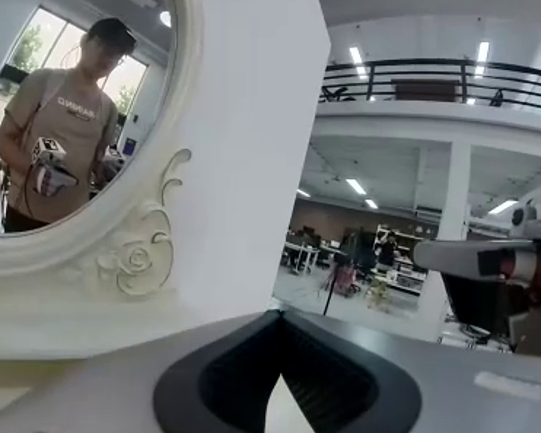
Prompt: From where this photo was taken, how far away is the point at (394, 255), in feet? Roughly is fine. Answer in a sentence.
Response: The scene depth at the point at (394, 255) is 14 ft.

Prompt: For this image, is the camera closer to the point at (356, 306) or not, when compared with the point at (363, 86)? True or false?
Response: false

Prompt: Compute the depth of the point at (374, 216) in camera coordinates. Report lengths in feet. Roughly is fine. Answer in a sentence.
Response: Looking through the camera, the point at (374, 216) is about 15 ft away.

Prompt: Is the point at (117, 190) farther from the camera than the point at (474, 171)? True or false?
Response: false

Prompt: what depth is the point at (366, 91) at
Report lengths in feet. Roughly is fine. Answer in a sentence.
Response: In camera coordinates, the point at (366, 91) has a depth of 9 ft.

